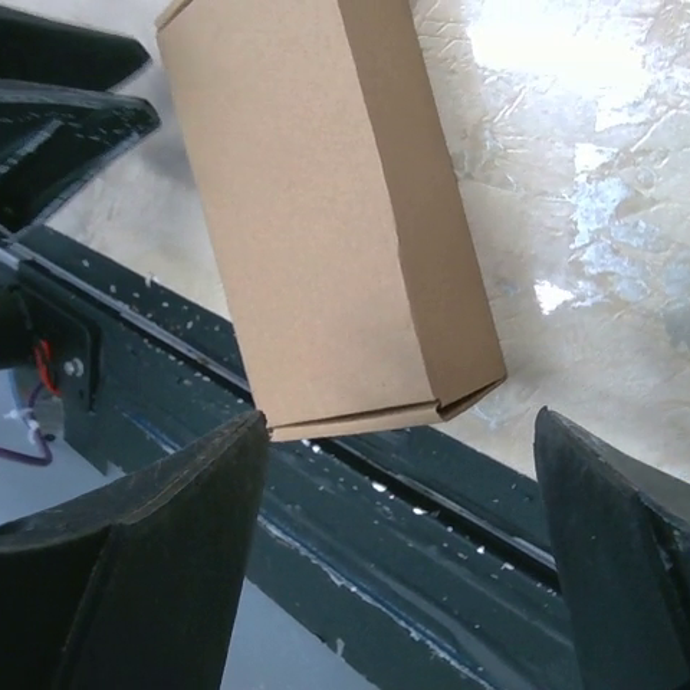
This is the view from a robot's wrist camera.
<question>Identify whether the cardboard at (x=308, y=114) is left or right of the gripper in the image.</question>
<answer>left</answer>
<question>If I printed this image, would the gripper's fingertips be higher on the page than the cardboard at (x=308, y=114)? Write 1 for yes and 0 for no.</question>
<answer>0</answer>
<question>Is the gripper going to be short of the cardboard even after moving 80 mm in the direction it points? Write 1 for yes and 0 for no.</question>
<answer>1</answer>
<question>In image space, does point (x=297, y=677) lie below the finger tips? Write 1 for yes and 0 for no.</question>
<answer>1</answer>
